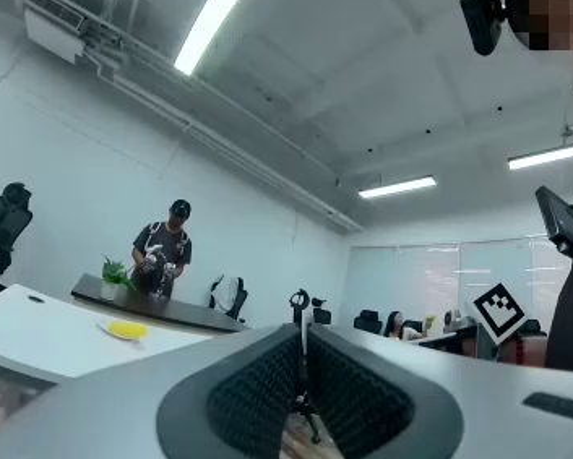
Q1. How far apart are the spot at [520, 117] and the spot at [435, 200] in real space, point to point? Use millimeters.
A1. 1955

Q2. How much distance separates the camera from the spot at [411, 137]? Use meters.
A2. 3.394

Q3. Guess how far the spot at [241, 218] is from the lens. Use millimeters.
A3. 3861

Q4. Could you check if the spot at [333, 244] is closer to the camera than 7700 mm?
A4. yes

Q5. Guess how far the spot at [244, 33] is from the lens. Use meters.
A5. 2.428

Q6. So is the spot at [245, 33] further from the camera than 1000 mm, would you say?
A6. yes

